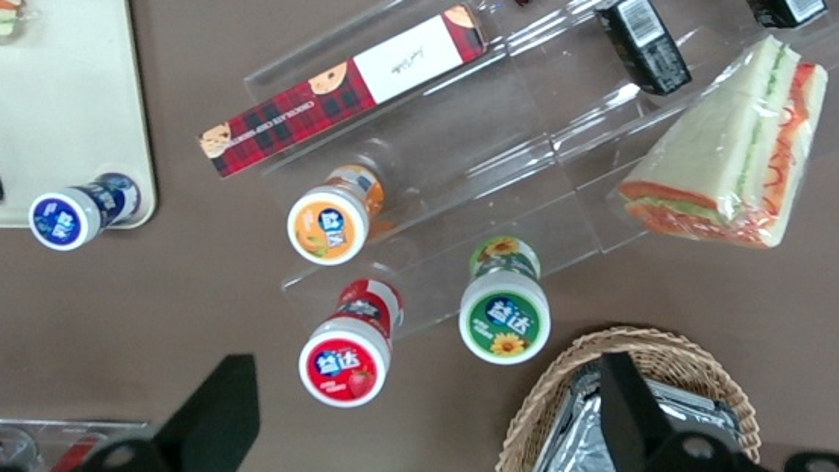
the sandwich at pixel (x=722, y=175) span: 14.2 centimetres
